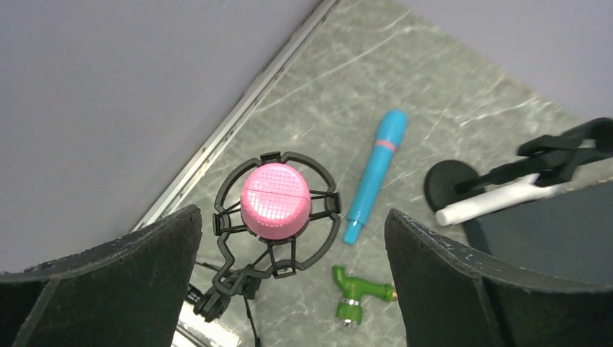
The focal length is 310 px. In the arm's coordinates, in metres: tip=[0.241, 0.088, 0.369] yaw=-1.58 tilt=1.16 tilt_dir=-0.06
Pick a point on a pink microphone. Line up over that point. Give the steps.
Pink microphone: pixel (275, 195)
Going straight down, the gripper lands at: (289, 217)
Offset right in the picture ≈ -0.008 m
Offset up in the picture ≈ 0.011 m
Picture right, in the arm's axes = (cos(yaw), sin(yaw)) = (cos(-1.58), sin(-1.58)) = (-0.009, -1.000)
Picture up, in the arm's axes = (-sin(yaw), cos(yaw)) = (1.000, -0.009)
Move = offset right * picture right + offset up * picture up = -0.008 * (-0.009, -1.000) + 0.011 * (1.000, -0.009) = (0.011, 0.008) m
Goal = tip + move = (0.241, 0.088) + (0.011, 0.008) = (0.252, 0.096) m
Length of the move = sqrt(0.011^2 + 0.008^2) = 0.014 m
Lined up before moving (within 0.02 m)? 0.014 < 0.02, so yes
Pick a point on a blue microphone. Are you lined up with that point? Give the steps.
Blue microphone: pixel (392, 126)
Going straight down, the gripper lands at: (289, 217)
Offset right in the picture ≈ 0.190 m
Offset up in the picture ≈ 0.198 m
Picture right, in the arm's axes = (cos(yaw), sin(yaw)) = (cos(-1.58), sin(-1.58)) = (-0.009, -1.000)
Picture up, in the arm's axes = (-sin(yaw), cos(yaw)) = (1.000, -0.009)
Move = offset right * picture right + offset up * picture up = 0.190 * (-0.009, -1.000) + 0.198 * (1.000, -0.009) = (0.196, -0.192) m
Goal = tip + move = (0.241, 0.088) + (0.196, -0.192) = (0.437, -0.104) m
Length of the move = sqrt(0.196^2 + (-0.192)^2) = 0.274 m
Lined up (within 0.02 m)? 0.274 >= 0.02, so no
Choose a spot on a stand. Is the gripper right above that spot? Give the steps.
Stand: pixel (556, 155)
Going straight down, the gripper lands at: (289, 217)
Offset right in the picture ≈ 0.281 m
Offset up in the picture ≈ 0.087 m
Picture right, in the arm's axes = (cos(yaw), sin(yaw)) = (cos(-1.58), sin(-1.58)) = (-0.009, -1.000)
Picture up, in the arm's axes = (-sin(yaw), cos(yaw)) = (1.000, -0.009)
Move = offset right * picture right + offset up * picture up = 0.281 * (-0.009, -1.000) + 0.087 * (1.000, -0.009) = (0.084, -0.282) m
Goal = tip + move = (0.241, 0.088) + (0.084, -0.282) = (0.325, -0.194) m
Length of the move = sqrt(0.084^2 + (-0.282)^2) = 0.294 m
Lined up (within 0.02 m)? 0.294 >= 0.02, so no
